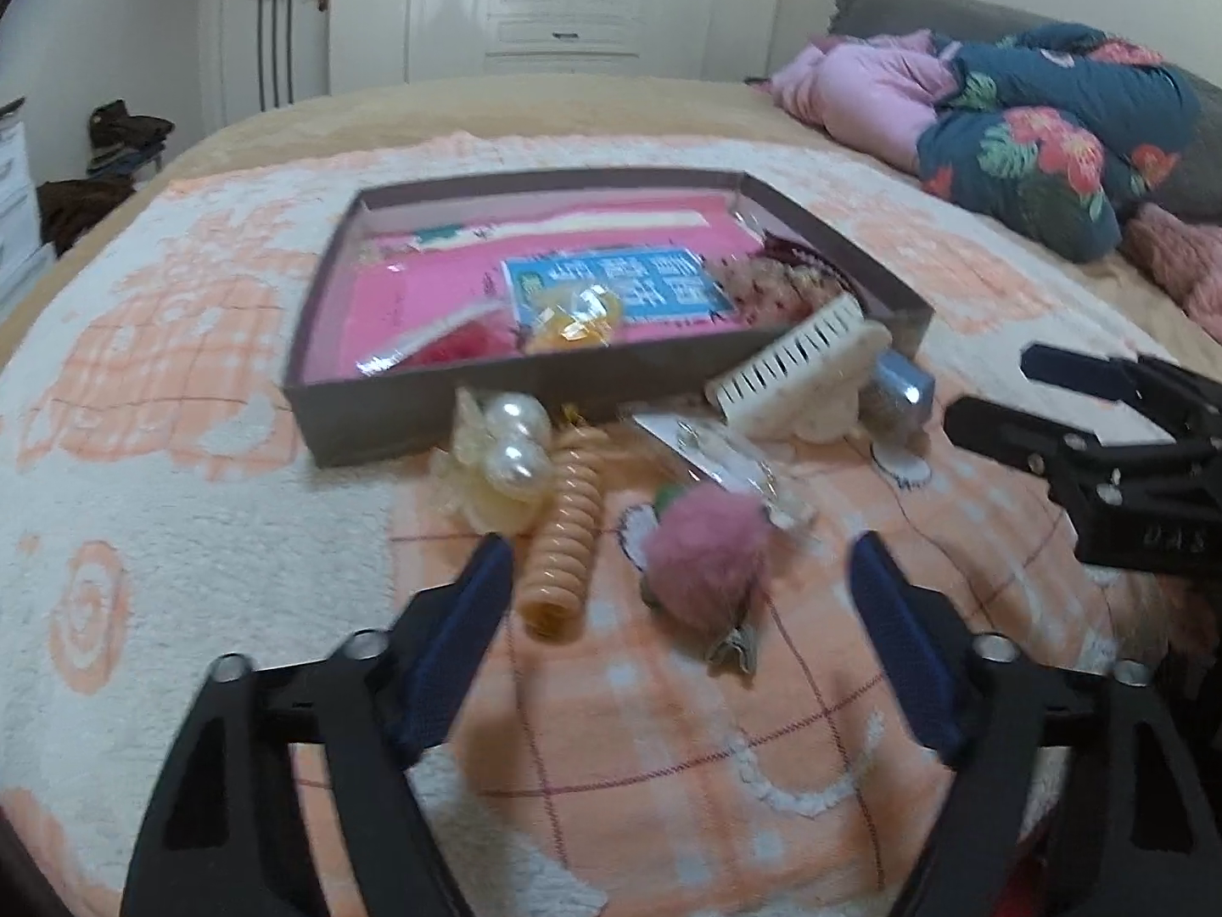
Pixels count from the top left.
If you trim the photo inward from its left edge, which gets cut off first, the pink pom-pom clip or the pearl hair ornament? the pearl hair ornament
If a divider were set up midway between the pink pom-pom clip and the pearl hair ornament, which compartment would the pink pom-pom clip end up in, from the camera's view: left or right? right
